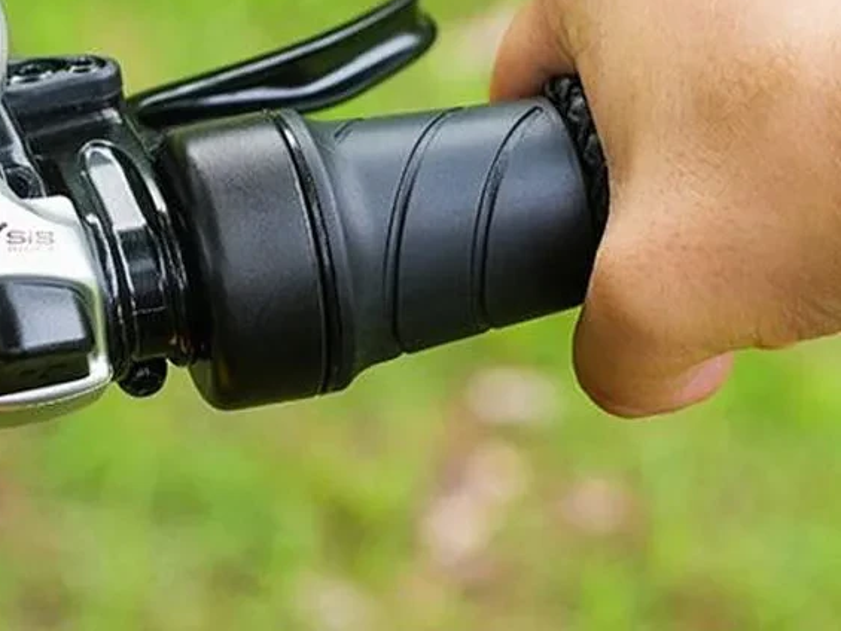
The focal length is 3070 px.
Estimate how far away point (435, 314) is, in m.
0.501
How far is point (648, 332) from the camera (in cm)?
50.5
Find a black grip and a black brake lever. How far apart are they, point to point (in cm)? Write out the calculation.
Black grip: at (374, 237), depth ~ 49.2 cm
Black brake lever: at (308, 63), depth ~ 55.7 cm
Difference in the image plane ~ 3.1 cm
Depth difference = 55.7 - 49.2 = 6.5 cm
Distance = sqrt(difference in the image plane**2 + depth difference**2) = sqrt(3.1**2 + 6.5**2) = 7.2 cm
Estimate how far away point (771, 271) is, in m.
0.491
